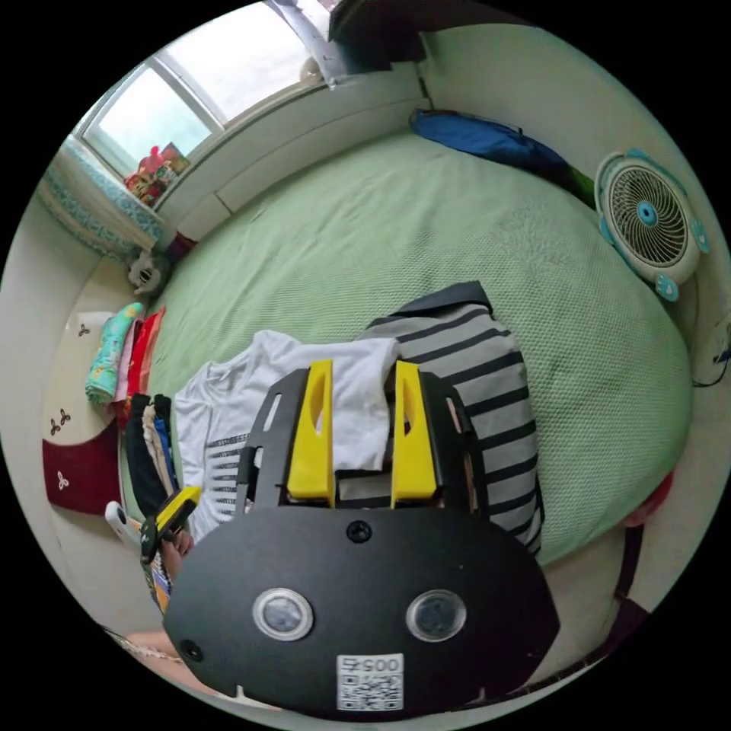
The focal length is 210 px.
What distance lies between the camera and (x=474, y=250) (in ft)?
1.061

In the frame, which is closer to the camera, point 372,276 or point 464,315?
point 464,315

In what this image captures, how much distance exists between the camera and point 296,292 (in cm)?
43.6

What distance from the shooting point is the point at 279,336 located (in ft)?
1.325

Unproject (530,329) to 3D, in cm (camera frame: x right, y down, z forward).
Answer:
(23.4, -5.8, 25.3)

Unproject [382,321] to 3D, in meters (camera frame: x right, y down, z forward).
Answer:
(0.018, -0.062, 0.271)

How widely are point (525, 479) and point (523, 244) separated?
386mm

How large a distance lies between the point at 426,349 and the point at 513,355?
9.7cm

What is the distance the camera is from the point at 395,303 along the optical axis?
33.6 cm

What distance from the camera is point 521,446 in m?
0.171

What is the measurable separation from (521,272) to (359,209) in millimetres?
441

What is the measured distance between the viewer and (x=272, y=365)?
15.25 inches

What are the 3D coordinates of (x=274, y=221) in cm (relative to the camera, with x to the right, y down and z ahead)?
(-35.8, -56.5, 65.2)

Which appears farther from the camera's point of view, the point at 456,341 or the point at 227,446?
the point at 227,446

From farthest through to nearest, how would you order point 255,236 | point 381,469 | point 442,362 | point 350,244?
point 255,236, point 350,244, point 442,362, point 381,469

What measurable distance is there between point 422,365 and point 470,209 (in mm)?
411

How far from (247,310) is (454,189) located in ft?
2.002

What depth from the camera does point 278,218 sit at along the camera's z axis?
25.43 inches

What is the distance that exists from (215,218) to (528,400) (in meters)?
1.677

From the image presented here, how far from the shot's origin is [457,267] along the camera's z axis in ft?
1.062

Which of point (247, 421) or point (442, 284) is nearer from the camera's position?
point (442, 284)

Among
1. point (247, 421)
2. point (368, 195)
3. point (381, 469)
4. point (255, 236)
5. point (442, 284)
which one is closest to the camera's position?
point (381, 469)

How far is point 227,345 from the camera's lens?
1.542 ft
